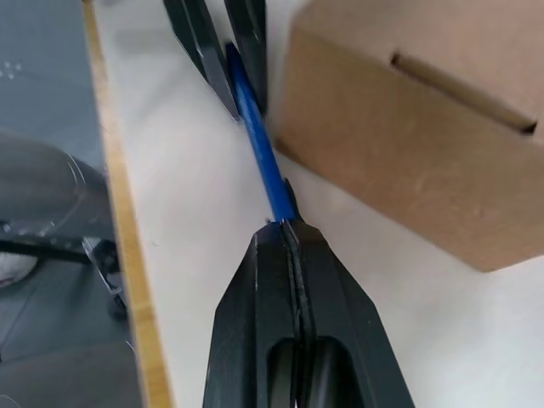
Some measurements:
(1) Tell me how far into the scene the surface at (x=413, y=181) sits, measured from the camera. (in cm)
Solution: 10.1
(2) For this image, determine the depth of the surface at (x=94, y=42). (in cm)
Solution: 17.0
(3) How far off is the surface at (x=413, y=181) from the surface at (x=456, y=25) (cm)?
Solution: 4.2
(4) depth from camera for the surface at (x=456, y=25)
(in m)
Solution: 0.083
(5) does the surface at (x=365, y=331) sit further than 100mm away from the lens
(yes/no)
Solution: no
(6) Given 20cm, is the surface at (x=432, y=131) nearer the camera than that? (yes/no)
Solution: yes
